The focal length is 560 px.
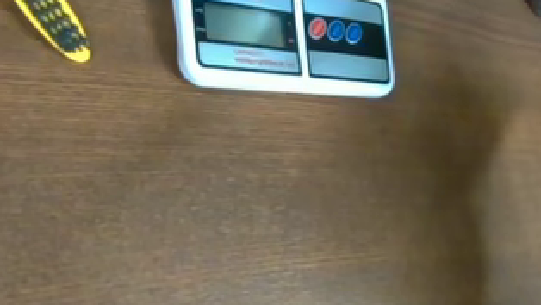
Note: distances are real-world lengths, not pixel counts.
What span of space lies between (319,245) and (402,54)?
0.559ft

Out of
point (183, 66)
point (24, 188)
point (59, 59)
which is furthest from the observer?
point (183, 66)

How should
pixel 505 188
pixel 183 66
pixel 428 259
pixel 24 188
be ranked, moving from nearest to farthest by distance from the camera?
pixel 24 188, pixel 183 66, pixel 428 259, pixel 505 188

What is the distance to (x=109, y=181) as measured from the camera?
0.276 m

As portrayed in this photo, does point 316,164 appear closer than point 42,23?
No

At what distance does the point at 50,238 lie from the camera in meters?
0.254

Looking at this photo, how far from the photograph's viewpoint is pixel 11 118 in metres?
0.262

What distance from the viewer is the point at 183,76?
0.316 meters

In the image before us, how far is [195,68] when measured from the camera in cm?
30.5

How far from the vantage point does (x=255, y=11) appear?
1.090 feet

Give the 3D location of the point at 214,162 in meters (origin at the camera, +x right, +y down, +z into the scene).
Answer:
(-0.031, 0.006, 0.310)

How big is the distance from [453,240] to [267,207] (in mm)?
154

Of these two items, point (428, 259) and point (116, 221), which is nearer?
point (116, 221)

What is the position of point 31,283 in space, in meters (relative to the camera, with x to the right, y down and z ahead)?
(-0.105, 0.058, 0.243)

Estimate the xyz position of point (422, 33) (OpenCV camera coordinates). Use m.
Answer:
(0.118, -0.091, 0.441)

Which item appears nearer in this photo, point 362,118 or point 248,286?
point 248,286

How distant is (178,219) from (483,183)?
0.254m

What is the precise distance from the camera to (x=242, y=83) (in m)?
0.320

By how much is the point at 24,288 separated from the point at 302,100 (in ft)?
0.637

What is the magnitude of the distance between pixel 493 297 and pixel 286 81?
0.727 feet

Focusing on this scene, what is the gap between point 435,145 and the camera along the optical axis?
1.350 ft

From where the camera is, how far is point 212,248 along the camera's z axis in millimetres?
293

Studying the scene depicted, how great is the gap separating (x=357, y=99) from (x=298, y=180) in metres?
0.082
